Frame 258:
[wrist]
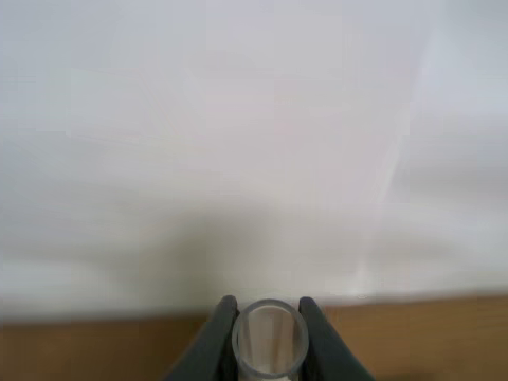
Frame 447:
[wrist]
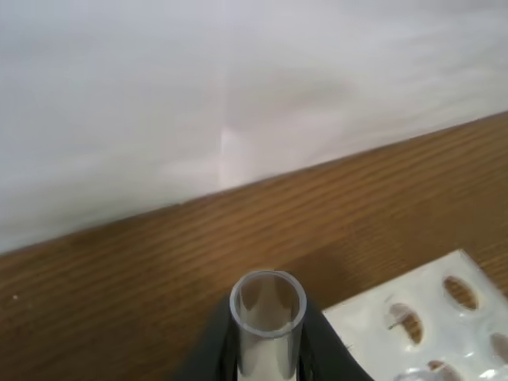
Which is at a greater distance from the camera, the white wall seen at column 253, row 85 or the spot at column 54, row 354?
Looks like the white wall seen at column 253, row 85.

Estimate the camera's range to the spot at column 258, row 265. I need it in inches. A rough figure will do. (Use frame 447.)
It's about 9 in away.

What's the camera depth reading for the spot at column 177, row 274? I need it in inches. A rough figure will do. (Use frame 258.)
I'd estimate 14 in.

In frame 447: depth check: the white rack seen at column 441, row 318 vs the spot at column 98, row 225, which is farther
The spot at column 98, row 225 is further away.

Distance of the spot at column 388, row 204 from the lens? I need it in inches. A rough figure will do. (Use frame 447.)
Around 11 in.

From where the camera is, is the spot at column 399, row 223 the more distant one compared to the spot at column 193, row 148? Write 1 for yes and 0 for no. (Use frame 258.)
1

